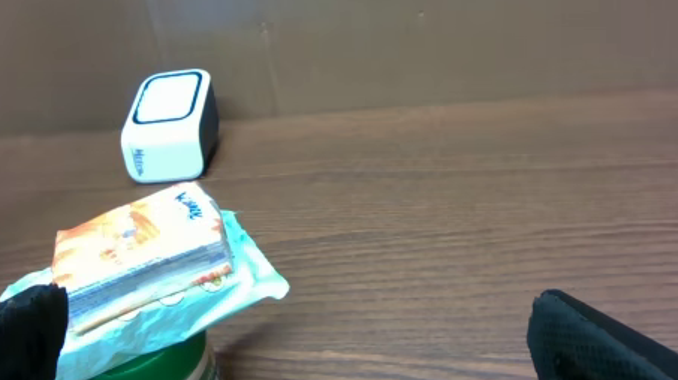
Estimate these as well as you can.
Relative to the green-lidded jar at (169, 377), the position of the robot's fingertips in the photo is higher.
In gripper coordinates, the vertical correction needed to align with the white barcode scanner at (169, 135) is 141 mm down.
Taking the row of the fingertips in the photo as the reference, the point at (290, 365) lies below it.
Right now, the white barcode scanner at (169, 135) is 436 mm from the gripper tips.
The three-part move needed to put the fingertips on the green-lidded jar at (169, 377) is 60 mm to the left, 121 mm down and 82 mm forward.
